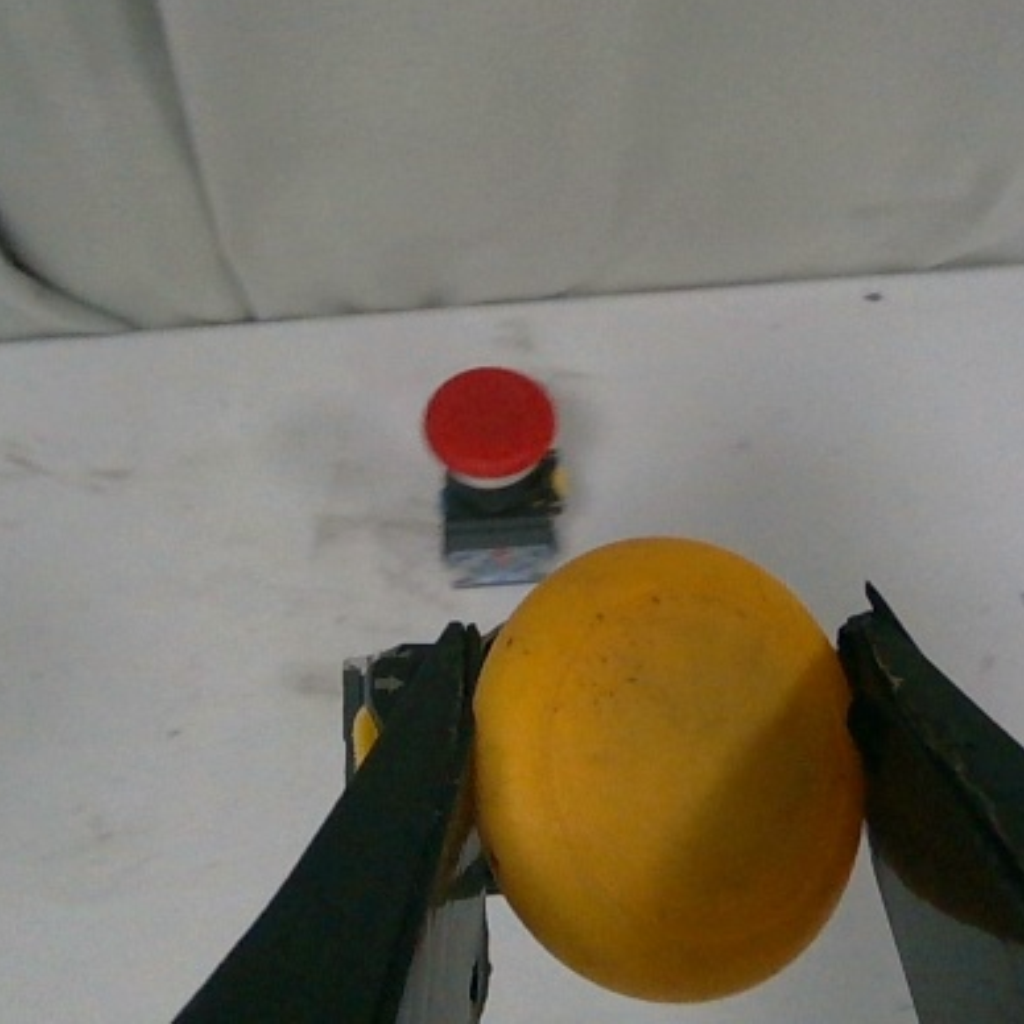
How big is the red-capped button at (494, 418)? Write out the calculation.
Real size ≈ 3.6 cm
Edges: (446, 467), (534, 380)
Size in the image = √((534 - 446)² + (467 - 380)²) = 124 px
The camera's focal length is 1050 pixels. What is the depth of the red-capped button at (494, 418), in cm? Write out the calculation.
Distance from the camera = focal length · real size / size in the image = 1050 · 3.6 / 124 = 30.5 cm
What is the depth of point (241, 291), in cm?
39.6
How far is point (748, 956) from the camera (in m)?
0.084
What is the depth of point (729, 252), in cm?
39.9
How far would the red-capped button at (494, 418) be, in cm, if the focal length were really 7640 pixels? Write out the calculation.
Distance from the camera = focal length · real size / size in the image = 7640 · 3.6 / 124 = 221.8 cm
